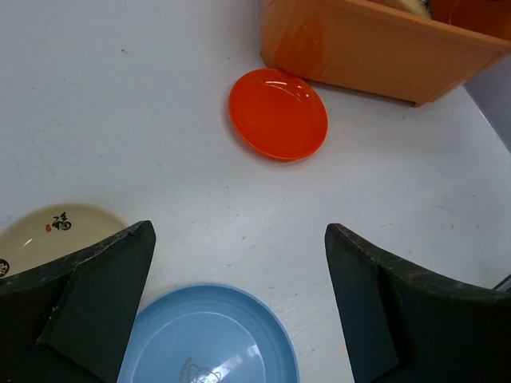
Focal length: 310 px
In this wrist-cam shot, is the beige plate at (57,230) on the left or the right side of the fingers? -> left
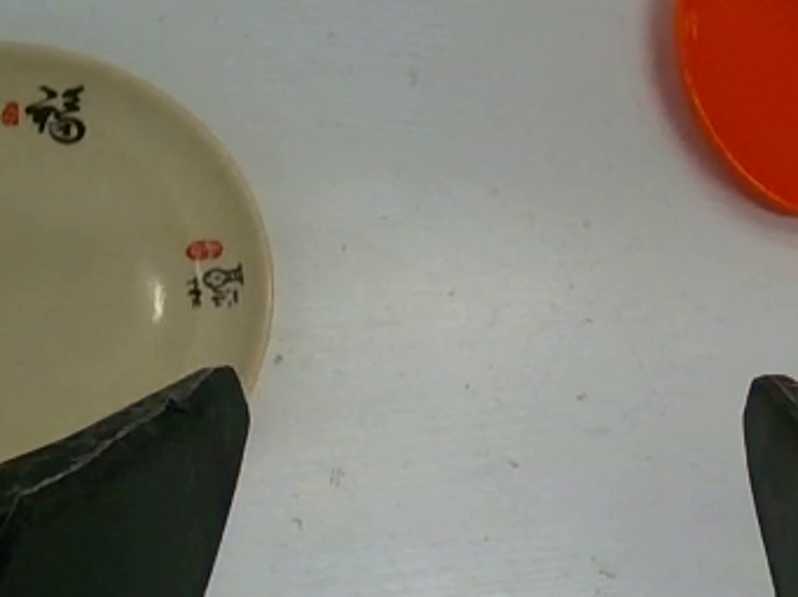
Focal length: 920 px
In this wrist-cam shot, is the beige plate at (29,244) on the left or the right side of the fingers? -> left
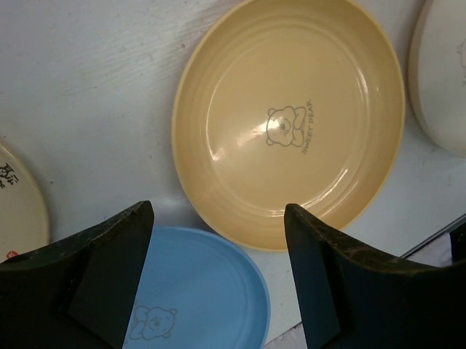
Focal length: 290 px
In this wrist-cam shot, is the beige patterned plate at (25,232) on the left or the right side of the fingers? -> left
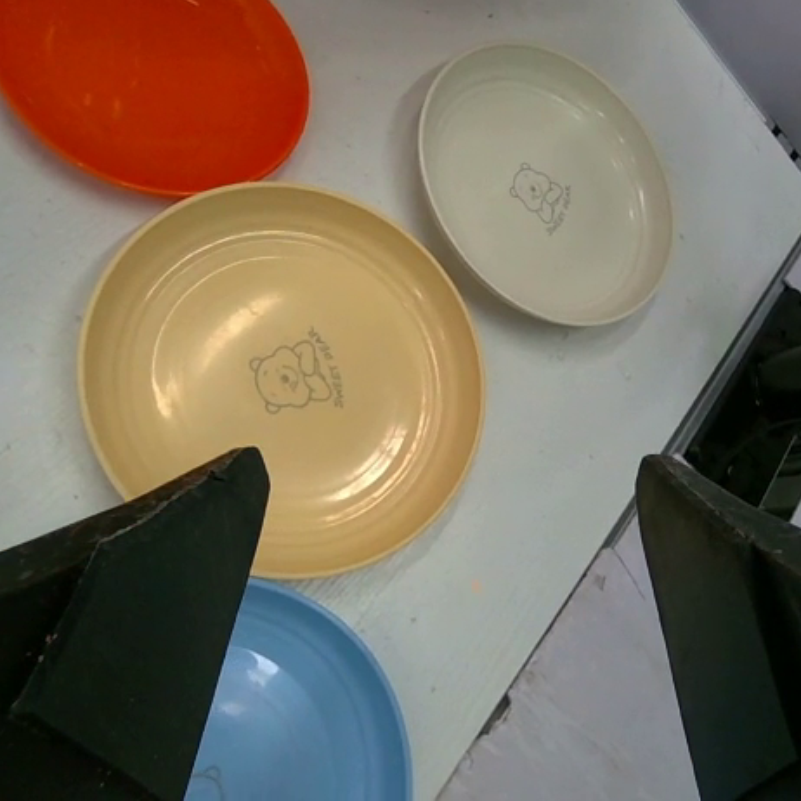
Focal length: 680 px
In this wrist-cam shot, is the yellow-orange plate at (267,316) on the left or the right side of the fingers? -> left
